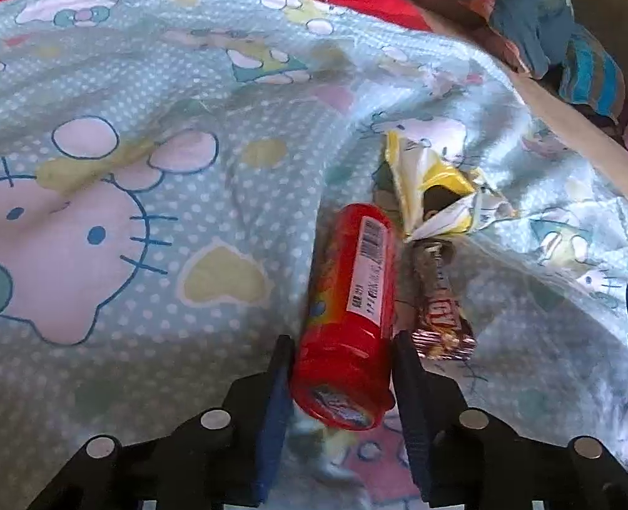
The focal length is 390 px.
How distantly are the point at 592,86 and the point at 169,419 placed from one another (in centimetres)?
121.1

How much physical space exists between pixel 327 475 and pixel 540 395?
11.2cm

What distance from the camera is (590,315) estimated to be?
0.18 m

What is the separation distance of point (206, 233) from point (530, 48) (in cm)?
102.8

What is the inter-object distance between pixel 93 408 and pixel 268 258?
78 millimetres

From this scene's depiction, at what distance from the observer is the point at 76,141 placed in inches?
5.85

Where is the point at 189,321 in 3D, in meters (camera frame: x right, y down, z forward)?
(-0.040, 0.021, 0.118)

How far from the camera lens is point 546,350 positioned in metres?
0.17

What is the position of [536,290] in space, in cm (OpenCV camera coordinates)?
(11.9, 1.9, 18.2)

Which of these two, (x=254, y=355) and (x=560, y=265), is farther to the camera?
(x=560, y=265)

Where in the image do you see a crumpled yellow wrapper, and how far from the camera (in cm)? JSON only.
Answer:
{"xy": [440, 189], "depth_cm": 22.0}

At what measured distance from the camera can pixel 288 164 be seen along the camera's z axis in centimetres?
15.7

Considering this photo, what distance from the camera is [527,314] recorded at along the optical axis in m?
0.18

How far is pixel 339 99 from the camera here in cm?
21.2

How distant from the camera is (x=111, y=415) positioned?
9.4 cm

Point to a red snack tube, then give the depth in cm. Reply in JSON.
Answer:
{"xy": [348, 315], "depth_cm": 11.7}

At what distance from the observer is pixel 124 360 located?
107 mm

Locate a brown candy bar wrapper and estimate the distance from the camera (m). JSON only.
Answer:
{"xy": [440, 303], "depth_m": 0.166}

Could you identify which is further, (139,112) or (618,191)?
(618,191)

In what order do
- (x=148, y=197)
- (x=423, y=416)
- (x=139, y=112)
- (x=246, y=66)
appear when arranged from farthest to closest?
(x=246, y=66) → (x=139, y=112) → (x=148, y=197) → (x=423, y=416)

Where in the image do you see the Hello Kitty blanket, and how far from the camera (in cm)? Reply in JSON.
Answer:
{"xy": [88, 159], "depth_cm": 14.5}
